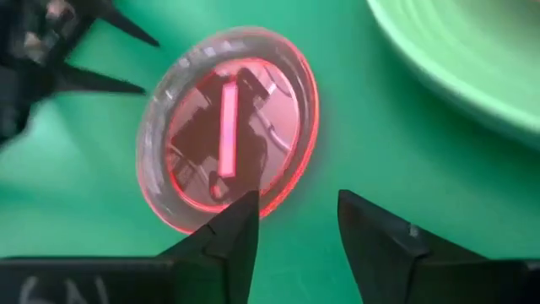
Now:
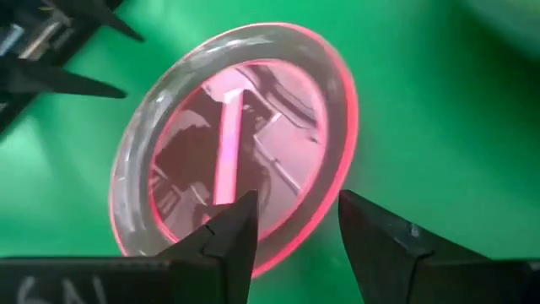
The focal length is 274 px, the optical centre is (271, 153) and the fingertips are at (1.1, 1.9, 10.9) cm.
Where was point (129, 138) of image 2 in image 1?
[146, 126]
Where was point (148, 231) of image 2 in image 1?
[175, 197]
